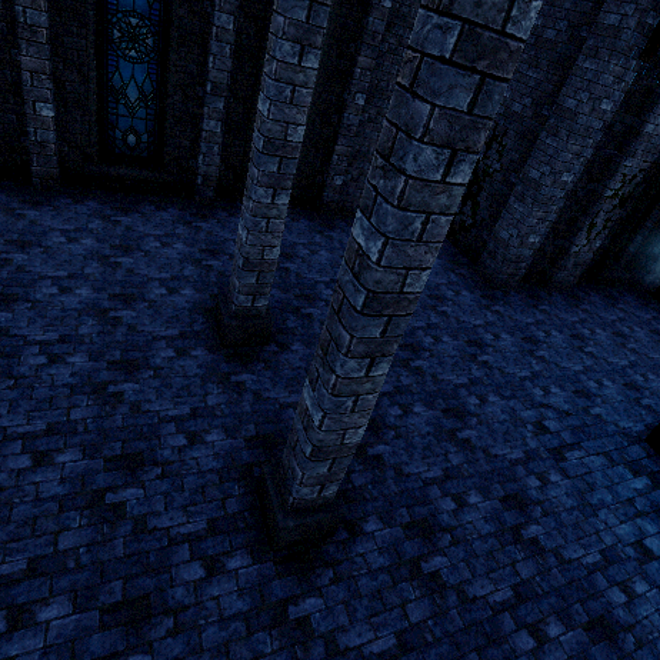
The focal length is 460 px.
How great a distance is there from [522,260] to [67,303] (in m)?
9.14

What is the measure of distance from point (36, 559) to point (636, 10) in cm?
1127

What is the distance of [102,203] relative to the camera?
9.35 meters

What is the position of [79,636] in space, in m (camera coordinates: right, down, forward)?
(-1.99, 2.43, 4.00)

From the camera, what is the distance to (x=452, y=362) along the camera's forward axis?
318 inches

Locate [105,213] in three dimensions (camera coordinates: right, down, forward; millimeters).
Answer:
(-4369, -2307, 9075)

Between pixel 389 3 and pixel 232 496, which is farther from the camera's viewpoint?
pixel 389 3

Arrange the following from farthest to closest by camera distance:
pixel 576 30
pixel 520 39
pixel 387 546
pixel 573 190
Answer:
1. pixel 573 190
2. pixel 576 30
3. pixel 387 546
4. pixel 520 39

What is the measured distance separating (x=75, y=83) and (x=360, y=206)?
8083 millimetres

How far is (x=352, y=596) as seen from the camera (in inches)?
185

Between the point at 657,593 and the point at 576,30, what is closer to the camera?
the point at 657,593

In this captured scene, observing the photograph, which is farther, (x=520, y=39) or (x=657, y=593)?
(x=657, y=593)

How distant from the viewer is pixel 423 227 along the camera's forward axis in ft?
9.32

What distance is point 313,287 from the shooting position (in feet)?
29.0

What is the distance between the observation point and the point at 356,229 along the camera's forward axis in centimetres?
313

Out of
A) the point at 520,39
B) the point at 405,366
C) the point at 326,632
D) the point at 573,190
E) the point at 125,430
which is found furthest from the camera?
the point at 573,190

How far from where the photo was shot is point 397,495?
570 centimetres

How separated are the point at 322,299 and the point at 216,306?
7.06 ft

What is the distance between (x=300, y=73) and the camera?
482 cm

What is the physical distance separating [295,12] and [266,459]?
492 centimetres

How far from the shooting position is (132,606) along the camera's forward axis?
423 centimetres

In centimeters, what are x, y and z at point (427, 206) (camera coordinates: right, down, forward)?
(61, -77, 274)

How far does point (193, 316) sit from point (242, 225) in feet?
6.54
